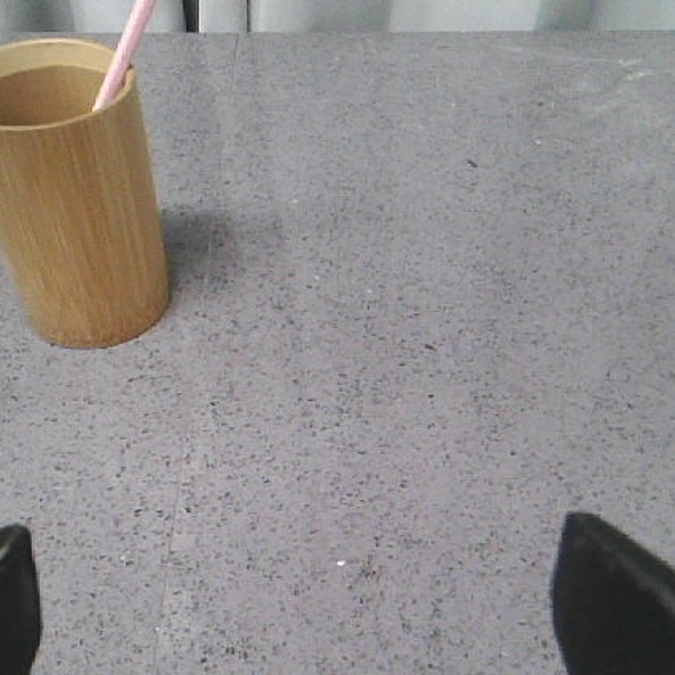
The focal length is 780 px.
Does the bamboo cup lie on the left-hand or right-hand side of the gripper?
Answer: The answer is left.
Along the gripper's forward direction, how far do the fingertips have left to the bamboo cup in cm? Round it.
Answer: Roughly 24 cm.
on the wrist cam picture how far up or down is the bamboo cup from where the fingers aim
(Unit: cm) Round it.
Answer: About 3 cm up.
